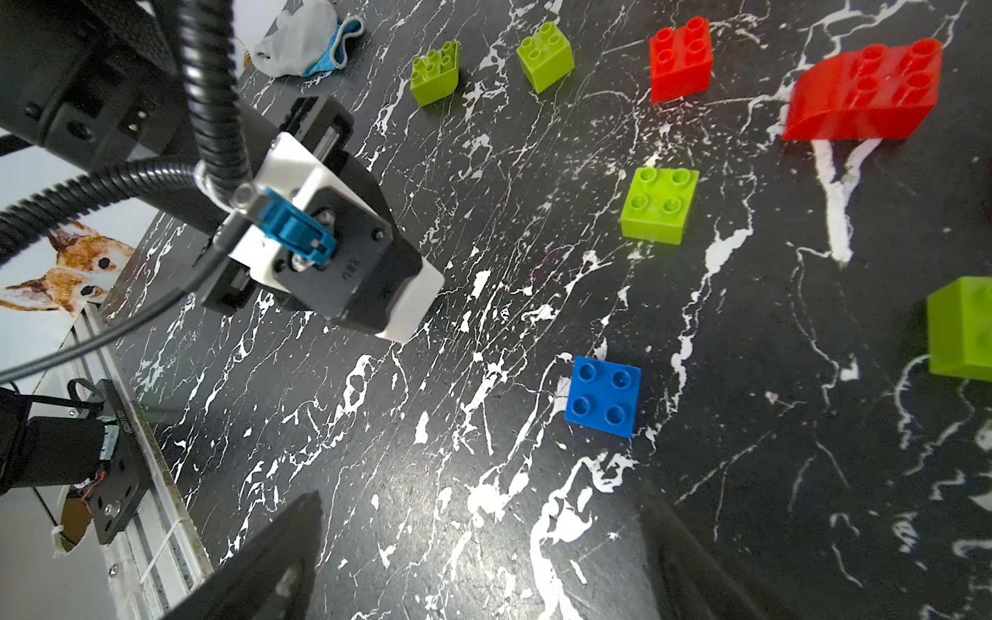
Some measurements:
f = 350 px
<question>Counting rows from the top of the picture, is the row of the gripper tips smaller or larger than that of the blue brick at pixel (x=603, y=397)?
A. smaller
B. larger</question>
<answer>B. larger</answer>
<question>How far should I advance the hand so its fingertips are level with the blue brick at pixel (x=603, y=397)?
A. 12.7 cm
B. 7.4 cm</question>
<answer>B. 7.4 cm</answer>
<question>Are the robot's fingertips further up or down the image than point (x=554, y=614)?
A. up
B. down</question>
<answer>A. up</answer>
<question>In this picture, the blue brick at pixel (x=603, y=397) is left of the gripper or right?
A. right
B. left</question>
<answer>A. right</answer>
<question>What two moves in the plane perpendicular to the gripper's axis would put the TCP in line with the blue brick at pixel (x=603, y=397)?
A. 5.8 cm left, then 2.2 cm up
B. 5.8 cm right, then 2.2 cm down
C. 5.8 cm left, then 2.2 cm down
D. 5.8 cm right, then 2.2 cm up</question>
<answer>B. 5.8 cm right, then 2.2 cm down</answer>
